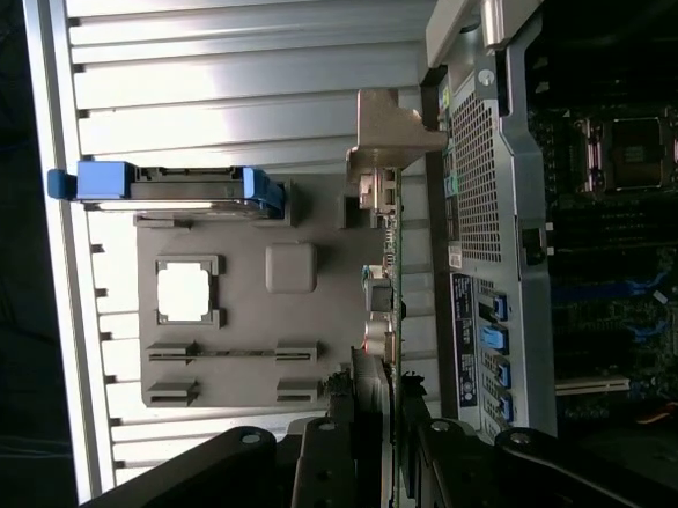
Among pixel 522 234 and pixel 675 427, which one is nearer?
pixel 522 234

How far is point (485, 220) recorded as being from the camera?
29.1 centimetres

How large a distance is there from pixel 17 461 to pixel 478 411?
4.841ft

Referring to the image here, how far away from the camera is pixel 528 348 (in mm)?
243

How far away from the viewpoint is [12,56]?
1.273m

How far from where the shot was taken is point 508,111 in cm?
25.5

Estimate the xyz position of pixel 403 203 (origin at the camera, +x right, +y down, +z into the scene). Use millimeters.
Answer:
(58, -45, 408)

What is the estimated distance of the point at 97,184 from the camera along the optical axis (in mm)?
249

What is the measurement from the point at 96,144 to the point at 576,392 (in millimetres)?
475

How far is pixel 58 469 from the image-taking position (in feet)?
4.310

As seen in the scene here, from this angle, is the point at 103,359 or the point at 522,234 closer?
the point at 522,234

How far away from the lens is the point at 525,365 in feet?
0.797

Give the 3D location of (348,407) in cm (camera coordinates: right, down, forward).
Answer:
(0.3, 4.1, 12.1)

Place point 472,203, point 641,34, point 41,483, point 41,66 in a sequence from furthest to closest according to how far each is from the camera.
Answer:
point 41,483 → point 41,66 → point 641,34 → point 472,203

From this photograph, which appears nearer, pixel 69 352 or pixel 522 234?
pixel 522 234

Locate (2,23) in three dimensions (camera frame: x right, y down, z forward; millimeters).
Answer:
(-921, -632, 1270)

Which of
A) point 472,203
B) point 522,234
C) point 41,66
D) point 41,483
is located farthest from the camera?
point 41,483

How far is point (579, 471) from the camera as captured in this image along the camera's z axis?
0.280ft

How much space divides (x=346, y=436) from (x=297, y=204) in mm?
310

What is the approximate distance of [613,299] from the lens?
39.1 centimetres

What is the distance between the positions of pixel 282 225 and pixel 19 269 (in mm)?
1255

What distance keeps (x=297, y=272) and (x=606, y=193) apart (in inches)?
11.36

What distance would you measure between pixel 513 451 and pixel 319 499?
4.4cm
